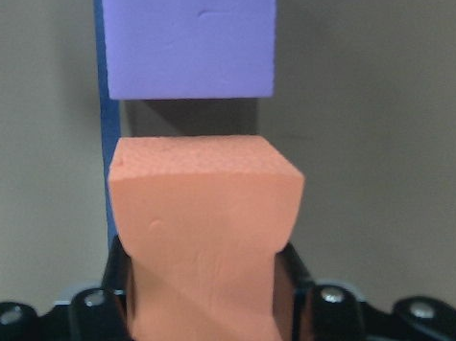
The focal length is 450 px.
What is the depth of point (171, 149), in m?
0.161
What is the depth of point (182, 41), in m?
0.157
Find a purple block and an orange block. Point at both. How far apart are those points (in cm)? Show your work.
Purple block: pixel (190, 1), depth ≈ 15.4 cm
Orange block: pixel (204, 206), depth ≈ 13.5 cm
Offset in the image plane ≈ 6.8 cm
Depth offset = 15.4 - 13.5 = 1.9 cm
Total distance = sqrt(offset in the image plane^2 + depth offset^2) = sqrt(6.8^2 + 1.9^2) = 7.1 cm
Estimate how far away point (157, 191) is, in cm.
13.4
